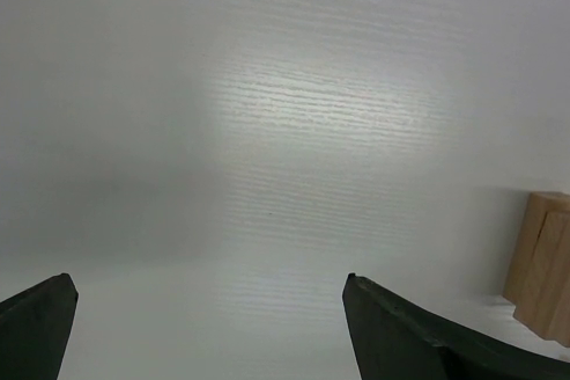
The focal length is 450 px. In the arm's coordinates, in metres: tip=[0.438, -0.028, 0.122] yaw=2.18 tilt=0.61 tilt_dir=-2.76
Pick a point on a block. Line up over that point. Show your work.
Block: pixel (542, 202)
Going straight down, the gripper lands at: (183, 208)
Error right in the picture: about 0.222 m
Error up in the picture: about -0.004 m
Picture right, in the arm's axes = (cos(yaw), sin(yaw)) = (cos(2.18), sin(2.18)) = (-0.572, 0.820)
Picture up, in the arm's axes = (-sin(yaw), cos(yaw)) = (-0.820, -0.572)
Move = error right * picture right + error up * picture up = 0.222 * (-0.572, 0.820) + (-0.004) * (-0.820, -0.572) = (-0.124, 0.184) m
New position = tip + move = (0.438, -0.028) + (-0.124, 0.184) = (0.314, 0.156) m
Length of the move = sqrt((-0.124)^2 + 0.184^2) = 0.222 m
Already lined up (within 0.02 m)? 0.222 >= 0.02, so no
